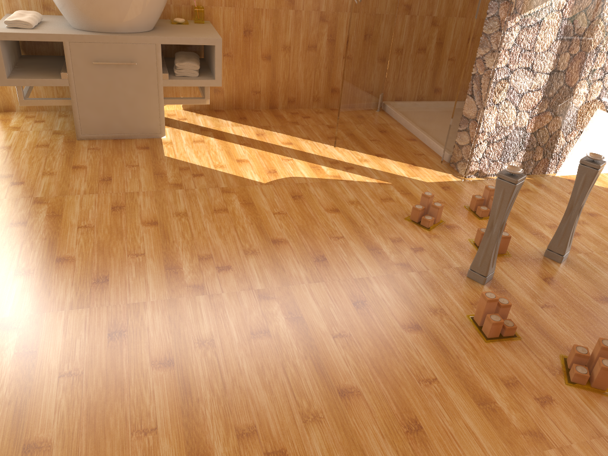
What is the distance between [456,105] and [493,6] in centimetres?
54

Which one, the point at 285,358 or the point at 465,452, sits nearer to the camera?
the point at 465,452

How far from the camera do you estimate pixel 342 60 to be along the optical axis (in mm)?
3671

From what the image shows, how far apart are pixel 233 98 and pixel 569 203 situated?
2.26 metres

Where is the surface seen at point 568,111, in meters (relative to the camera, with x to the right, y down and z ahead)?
(1.44, -0.63, 2.87)

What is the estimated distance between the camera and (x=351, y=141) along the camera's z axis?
330 centimetres

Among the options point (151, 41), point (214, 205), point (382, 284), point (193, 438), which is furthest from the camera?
point (151, 41)

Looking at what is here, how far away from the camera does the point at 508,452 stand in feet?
4.64

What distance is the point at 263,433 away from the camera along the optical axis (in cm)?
140

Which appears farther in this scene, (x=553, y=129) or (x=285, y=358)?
(x=553, y=129)

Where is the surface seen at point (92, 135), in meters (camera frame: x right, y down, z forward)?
(-1.19, -0.52, 2.95)

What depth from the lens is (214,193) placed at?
2544mm

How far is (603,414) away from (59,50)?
10.7 ft

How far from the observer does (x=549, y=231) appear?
2503 mm

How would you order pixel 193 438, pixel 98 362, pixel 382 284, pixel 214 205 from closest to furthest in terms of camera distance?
pixel 193 438 < pixel 98 362 < pixel 382 284 < pixel 214 205

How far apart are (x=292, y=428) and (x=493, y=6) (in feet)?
7.22

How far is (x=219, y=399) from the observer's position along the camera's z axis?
58.4 inches

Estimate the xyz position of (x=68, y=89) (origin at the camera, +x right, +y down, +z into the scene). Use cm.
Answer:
(-146, -86, 326)

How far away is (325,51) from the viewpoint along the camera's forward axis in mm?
3602

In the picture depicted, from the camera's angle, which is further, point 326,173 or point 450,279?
point 326,173

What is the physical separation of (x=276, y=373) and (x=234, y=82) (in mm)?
2439

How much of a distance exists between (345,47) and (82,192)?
207cm

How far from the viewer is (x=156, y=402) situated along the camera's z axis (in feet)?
4.77
